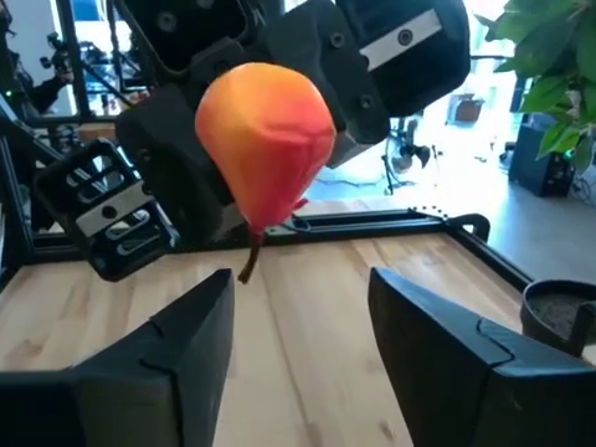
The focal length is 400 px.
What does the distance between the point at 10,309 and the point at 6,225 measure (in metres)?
0.138

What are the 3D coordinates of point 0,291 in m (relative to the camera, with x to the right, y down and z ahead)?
(-0.420, 0.096, 0.542)

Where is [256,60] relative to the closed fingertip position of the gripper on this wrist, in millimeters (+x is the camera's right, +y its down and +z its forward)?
(-20, -84, 52)

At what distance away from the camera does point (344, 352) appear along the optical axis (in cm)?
46.4

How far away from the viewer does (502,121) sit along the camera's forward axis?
409.8 cm

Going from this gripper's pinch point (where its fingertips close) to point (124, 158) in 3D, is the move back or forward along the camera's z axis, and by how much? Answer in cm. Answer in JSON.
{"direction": "forward", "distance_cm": 5.8}

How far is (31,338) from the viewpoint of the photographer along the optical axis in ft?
1.507

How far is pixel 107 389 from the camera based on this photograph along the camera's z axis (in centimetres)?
4.1

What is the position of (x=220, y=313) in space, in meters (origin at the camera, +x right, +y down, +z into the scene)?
(-0.017, 0.020, 0.087)

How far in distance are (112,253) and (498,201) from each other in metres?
3.455

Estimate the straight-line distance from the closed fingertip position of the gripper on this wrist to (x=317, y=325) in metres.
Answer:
0.410

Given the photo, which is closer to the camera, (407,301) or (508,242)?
(407,301)

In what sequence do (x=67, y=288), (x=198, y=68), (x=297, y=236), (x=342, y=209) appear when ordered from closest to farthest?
1. (x=198, y=68)
2. (x=67, y=288)
3. (x=297, y=236)
4. (x=342, y=209)

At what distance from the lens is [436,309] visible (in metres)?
0.080

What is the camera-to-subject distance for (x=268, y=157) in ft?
0.256

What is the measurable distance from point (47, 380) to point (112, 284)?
1.939ft

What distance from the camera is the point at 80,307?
0.517m

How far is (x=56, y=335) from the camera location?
466 mm

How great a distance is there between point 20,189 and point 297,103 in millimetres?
648

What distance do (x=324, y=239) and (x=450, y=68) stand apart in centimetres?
54.6

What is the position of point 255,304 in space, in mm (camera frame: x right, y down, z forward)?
(-58, 108, 537)

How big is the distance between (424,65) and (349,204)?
0.674 m

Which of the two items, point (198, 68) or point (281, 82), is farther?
point (198, 68)

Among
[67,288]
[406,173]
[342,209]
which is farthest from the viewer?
[406,173]

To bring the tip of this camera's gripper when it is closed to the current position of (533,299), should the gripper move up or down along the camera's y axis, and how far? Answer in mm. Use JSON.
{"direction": "down", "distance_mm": 58}

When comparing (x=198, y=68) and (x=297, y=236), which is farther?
(x=297, y=236)

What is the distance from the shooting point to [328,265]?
2.092 feet
